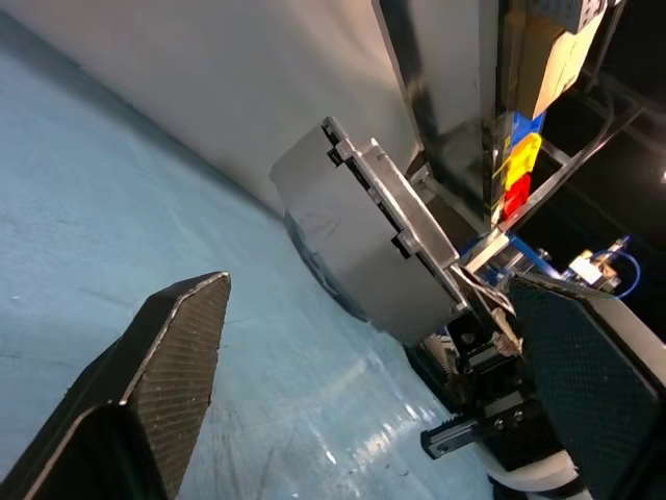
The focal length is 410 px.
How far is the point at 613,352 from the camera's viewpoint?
0.065 metres

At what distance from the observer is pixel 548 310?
0.084m

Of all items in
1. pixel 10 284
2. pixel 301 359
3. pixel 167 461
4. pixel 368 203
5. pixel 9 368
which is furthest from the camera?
pixel 301 359

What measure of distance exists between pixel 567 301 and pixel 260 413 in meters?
0.221

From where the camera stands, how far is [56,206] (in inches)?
9.74

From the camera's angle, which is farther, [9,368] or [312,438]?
[312,438]

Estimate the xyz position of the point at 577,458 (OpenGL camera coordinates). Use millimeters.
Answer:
(45, -38, -75)

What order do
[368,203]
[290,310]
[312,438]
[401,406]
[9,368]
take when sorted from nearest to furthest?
[368,203], [9,368], [312,438], [290,310], [401,406]

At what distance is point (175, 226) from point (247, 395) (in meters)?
0.189

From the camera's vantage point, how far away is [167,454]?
6.7cm

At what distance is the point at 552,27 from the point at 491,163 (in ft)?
1.034

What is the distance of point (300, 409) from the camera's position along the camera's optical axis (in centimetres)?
30.7

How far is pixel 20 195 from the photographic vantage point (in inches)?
8.92

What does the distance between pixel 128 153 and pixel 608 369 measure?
464 millimetres

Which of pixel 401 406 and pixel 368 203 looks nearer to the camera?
pixel 368 203

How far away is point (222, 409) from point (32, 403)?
0.327ft

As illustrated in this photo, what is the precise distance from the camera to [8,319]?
163 mm

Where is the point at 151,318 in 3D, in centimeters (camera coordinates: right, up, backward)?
(-3.2, -1.1, -7.1)

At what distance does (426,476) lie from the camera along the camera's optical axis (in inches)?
15.77

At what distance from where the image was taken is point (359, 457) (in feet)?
1.064

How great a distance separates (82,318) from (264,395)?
0.129m

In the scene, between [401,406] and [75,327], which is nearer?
[75,327]

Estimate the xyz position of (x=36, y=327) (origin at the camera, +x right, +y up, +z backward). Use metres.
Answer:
(-0.127, -0.032, -0.171)
